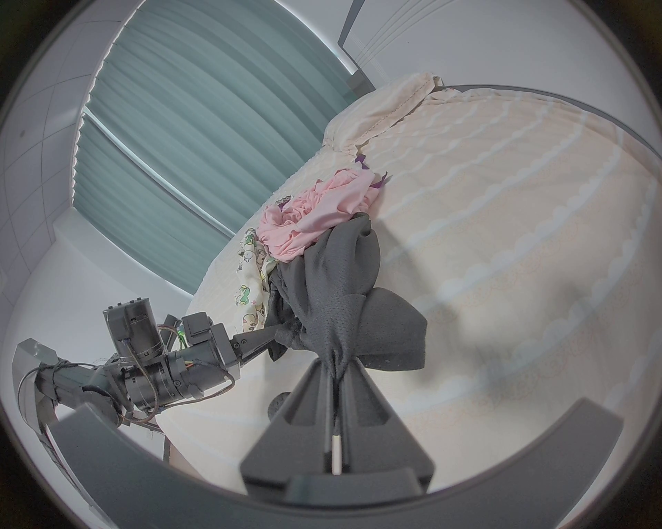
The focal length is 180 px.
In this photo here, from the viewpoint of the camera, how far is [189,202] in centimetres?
144.8

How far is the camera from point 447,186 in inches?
8.23

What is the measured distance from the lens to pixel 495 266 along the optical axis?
123 millimetres

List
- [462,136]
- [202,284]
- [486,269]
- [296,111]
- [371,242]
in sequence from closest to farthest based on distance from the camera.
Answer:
[486,269] < [371,242] < [462,136] < [296,111] < [202,284]

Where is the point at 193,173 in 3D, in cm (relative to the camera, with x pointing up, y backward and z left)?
(83.8, -127.8, 125.3)

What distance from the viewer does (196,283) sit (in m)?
2.303

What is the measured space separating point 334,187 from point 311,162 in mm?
662

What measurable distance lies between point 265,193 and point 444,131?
1560 millimetres

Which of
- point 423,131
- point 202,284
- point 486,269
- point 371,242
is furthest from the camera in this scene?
point 202,284

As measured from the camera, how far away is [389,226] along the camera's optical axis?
24.3 centimetres

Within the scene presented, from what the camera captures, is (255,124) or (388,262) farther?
(255,124)

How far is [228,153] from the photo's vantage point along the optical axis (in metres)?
1.229

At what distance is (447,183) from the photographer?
0.689 ft

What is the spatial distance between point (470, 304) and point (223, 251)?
1.637m

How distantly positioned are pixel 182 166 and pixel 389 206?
1903mm

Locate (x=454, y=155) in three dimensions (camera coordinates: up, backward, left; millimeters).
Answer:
(178, -227, -203)

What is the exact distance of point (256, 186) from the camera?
4.840 ft

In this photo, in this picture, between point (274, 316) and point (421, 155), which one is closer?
point (274, 316)

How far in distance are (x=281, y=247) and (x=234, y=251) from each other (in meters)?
0.802

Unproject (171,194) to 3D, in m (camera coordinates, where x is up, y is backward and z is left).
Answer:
(0.710, -1.354, 1.603)

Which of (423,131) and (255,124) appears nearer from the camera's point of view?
(423,131)

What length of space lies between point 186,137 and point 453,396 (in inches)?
78.71

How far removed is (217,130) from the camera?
1.076m
